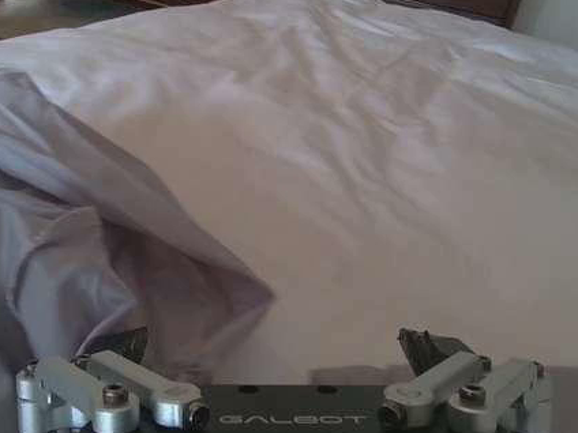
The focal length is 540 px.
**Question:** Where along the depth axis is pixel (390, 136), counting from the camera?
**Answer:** 0.560m

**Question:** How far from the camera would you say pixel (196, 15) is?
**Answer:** 0.894m

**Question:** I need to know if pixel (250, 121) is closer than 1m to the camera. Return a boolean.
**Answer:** true

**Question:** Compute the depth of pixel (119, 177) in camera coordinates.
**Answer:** 0.289m

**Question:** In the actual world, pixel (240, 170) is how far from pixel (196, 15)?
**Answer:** 0.562m

